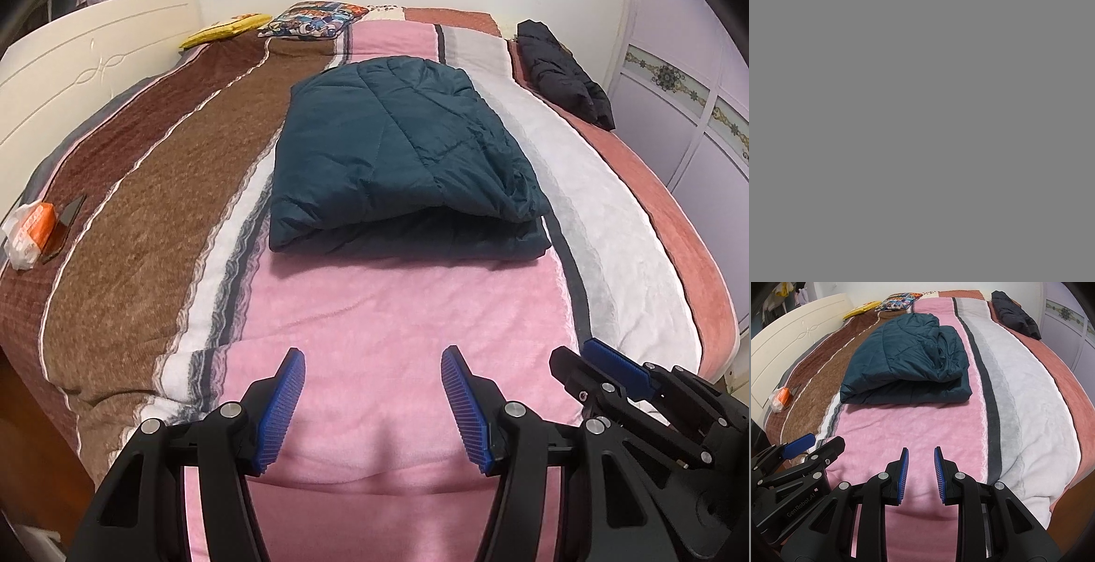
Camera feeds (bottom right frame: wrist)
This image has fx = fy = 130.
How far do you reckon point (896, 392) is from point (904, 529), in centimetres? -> Approximately 25.0 centimetres.
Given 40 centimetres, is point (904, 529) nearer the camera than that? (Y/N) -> Y.
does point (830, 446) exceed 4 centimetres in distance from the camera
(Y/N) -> Y.
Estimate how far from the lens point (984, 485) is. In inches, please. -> Approximately 2.8 inches.
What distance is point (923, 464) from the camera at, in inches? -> Approximately 8.3 inches.
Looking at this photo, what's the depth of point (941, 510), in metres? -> Approximately 0.172 metres.
